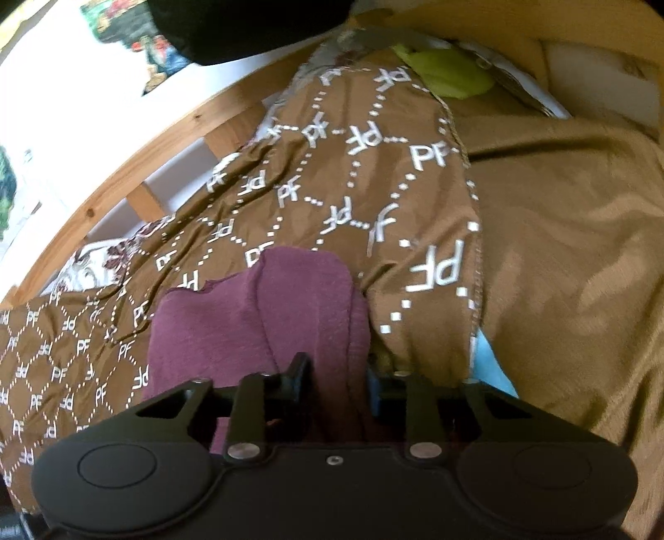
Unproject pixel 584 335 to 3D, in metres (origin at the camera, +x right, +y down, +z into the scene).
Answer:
(0.102, 0.020, 0.097)

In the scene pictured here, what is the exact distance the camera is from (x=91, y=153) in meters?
0.443

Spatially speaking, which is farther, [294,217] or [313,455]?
[294,217]

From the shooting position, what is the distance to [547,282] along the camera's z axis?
0.397 ft

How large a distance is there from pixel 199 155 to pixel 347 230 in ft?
1.346

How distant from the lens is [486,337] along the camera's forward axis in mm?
132

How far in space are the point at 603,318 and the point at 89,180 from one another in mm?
770

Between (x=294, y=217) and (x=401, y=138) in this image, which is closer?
(x=401, y=138)

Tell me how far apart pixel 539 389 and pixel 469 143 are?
17.4 centimetres

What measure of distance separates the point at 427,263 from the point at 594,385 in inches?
4.19

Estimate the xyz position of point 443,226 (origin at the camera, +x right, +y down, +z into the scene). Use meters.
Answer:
(0.060, -0.034, 0.163)

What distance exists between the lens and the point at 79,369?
0.365m

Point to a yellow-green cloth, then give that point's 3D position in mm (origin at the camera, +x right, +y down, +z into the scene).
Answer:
(448, 74), at (109, -207, 238)

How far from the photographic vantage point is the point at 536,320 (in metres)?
0.118

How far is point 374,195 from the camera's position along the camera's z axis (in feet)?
0.748

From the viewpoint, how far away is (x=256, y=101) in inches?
17.76

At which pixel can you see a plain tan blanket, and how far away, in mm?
[572,257], 118 mm

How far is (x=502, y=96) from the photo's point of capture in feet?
0.745

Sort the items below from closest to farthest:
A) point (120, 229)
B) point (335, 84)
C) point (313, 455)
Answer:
1. point (313, 455)
2. point (335, 84)
3. point (120, 229)
